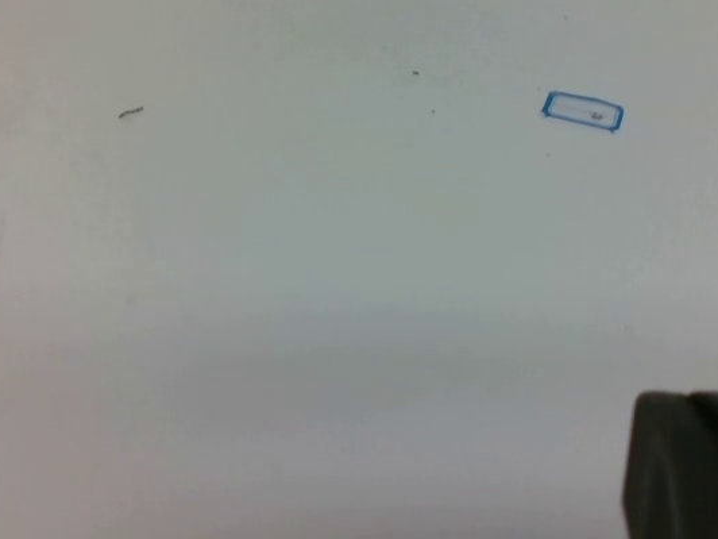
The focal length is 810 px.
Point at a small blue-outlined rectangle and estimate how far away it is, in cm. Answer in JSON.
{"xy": [585, 111], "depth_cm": 37.1}
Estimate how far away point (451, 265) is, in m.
0.320
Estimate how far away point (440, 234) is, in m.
0.331
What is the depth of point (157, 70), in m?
0.415
